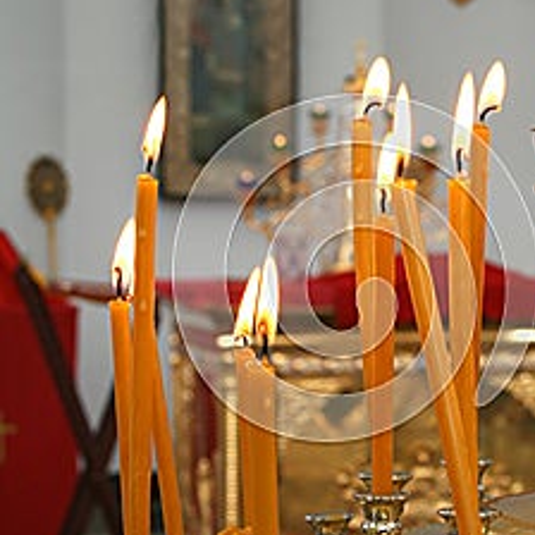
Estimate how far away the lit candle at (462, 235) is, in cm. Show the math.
Edges: (470, 73), (470, 471)
Actual size ~ 16.8 cm
Size in the image = 471 - 73 = 398 px
Focal length ~ 2920 px
Depth = focal length * actual size / size in the image = 2920 * 16.8 / 398 = 123.3 cm
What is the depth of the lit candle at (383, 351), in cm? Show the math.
Edges: (381, 231), (379, 496)
Actual size ~ 11.7 cm
Size in the image = sqrt((381 - 379)**2 + (496 - 231)**2) = 265 px
Depth = focal length * actual size / size in the image = 2920 * 11.7 / 265 = 128.9 cm
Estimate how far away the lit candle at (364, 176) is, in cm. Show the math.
Edges: (376, 58), (357, 294)
Actual size ~ 10.4 cm
Size in the image = sqrt((376 - 357)**2 + (294 - 58)**2) = 237 px
Depth = focal length * actual size / size in the image = 2920 * 10.4 / 237 = 128.1 cm
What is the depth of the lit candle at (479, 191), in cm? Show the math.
Edges: (502, 61), (473, 458)
Actual size ~ 17.8 cm
Size in the image = sqrt((502 - 473)**2 + (458 - 61)**2) = 398 px
Depth = focal length * actual size / size in the image = 2920 * 17.8 / 398 = 130.6 cm
